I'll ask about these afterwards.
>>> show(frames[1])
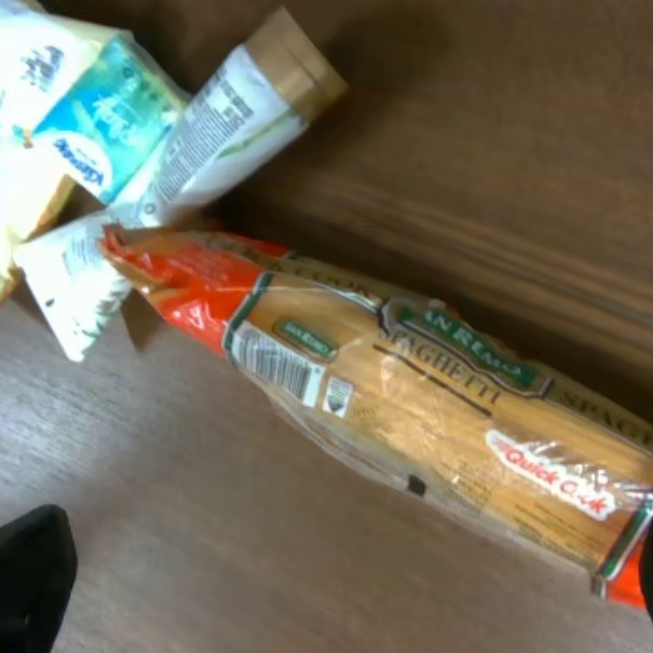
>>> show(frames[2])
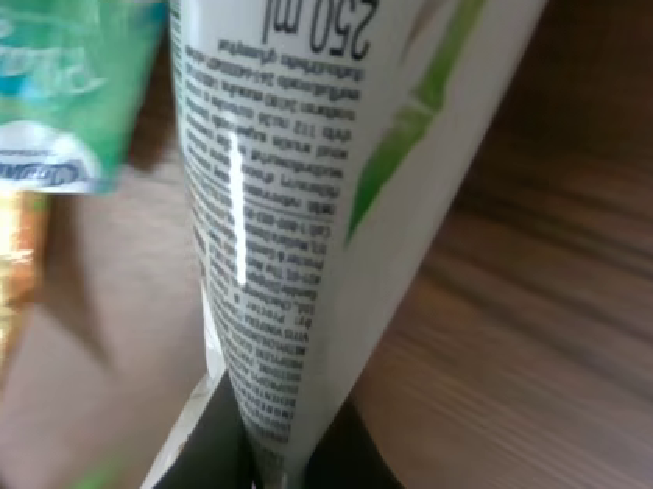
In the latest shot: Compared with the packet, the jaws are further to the right in the image.
